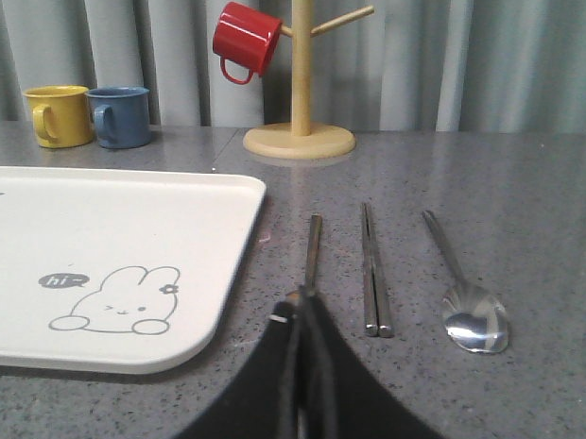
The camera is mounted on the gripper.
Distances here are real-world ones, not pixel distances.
Please give distance of the point at column 537, row 378 from the point at column 491, row 230. -> 171 millimeters
Please give distance of the point at column 166, row 82 from the point at column 53, row 92. -> 156 millimeters
Please give distance of the point at column 26, row 39 from the point at column 492, row 410. -> 767 millimeters
How far off is the point at column 492, row 410 from whoever took this picture? -> 213 millimeters
Camera-to-point at column 166, row 82 range? -> 702 millimeters
What is the distance between the camera and the point at column 53, row 92? -> 623 millimeters
